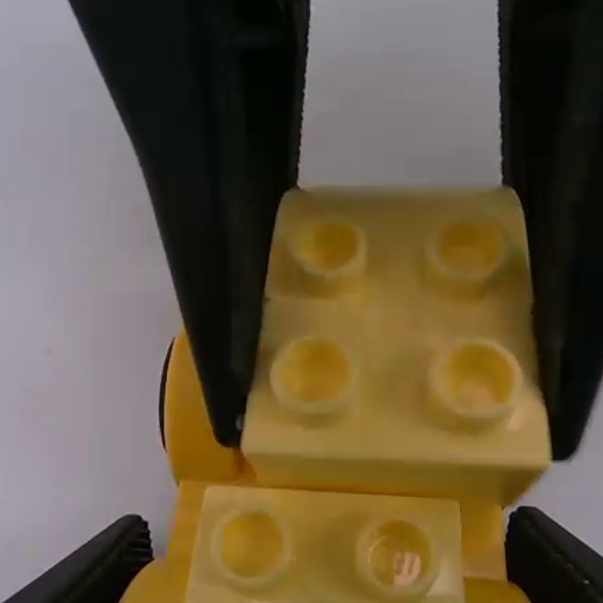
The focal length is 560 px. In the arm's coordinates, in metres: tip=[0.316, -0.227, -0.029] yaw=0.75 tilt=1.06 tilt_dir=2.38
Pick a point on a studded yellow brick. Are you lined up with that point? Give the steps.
Studded yellow brick: pixel (395, 337)
Going straight down, the gripper lands at: (329, 542)
Error right in the picture ≈ 0.012 m
Error up in the picture ≈ 0.012 m
Picture right, in the arm's axes = (cos(yaw), sin(yaw)) = (cos(0.75), sin(0.75)) = (0.732, 0.682)
Picture up, in the arm's axes = (-sin(yaw), cos(yaw)) = (-0.682, 0.732)
Move = error right × picture right + error up × picture up = 0.012 × (0.732, 0.682) + 0.012 × (-0.682, 0.732) = (0.001, 0.017) m
New position = tip + move = (0.316, -0.227) + (0.001, 0.017) = (0.317, -0.210) m
Length of the move = √(0.001² + 0.017²) = 0.017 m
Lined up (within 0.02 m)? 0.017 < 0.02, so yes
